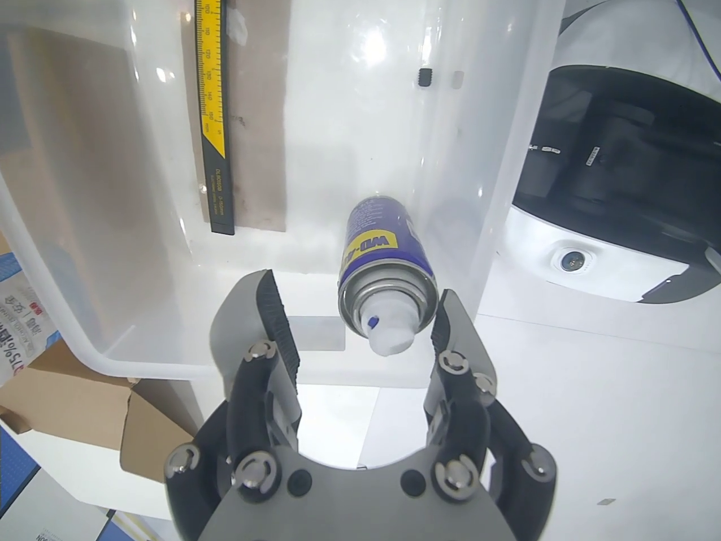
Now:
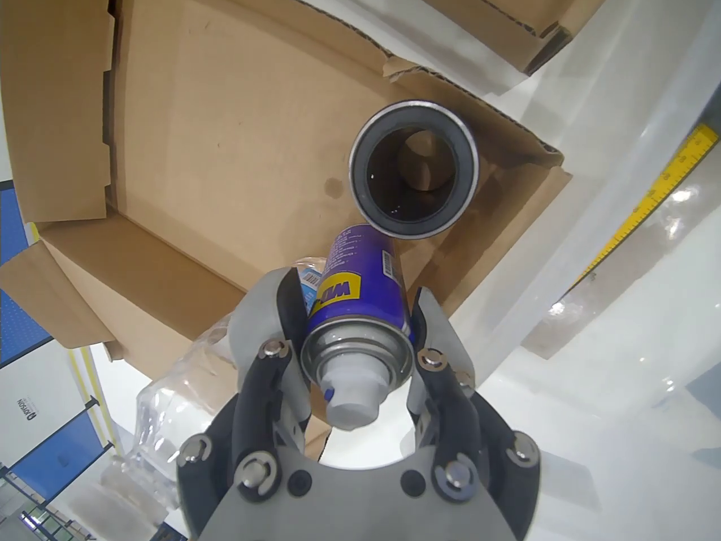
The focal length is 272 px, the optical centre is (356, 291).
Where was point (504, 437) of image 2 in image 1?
on the gripper
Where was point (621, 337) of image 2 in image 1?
[329, 173]
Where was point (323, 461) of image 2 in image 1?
hidden
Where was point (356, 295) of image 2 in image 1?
moved
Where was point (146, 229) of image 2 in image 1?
out of view
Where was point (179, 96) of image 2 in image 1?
out of view
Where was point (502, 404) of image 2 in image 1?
[303, 299]
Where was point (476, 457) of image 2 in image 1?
on the gripper
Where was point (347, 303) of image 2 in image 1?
moved
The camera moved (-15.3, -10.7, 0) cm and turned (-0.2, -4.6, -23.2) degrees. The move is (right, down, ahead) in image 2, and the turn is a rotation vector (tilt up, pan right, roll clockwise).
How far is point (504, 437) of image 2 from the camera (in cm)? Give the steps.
Match in image 1: it moves with the camera, so can't triangulate
Depth by eye ≈ 7.3 cm
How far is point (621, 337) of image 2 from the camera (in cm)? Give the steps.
Match in image 1: (329, 173)
Lens distortion: too large to triangulate
Depth by eye ≈ 17.4 cm
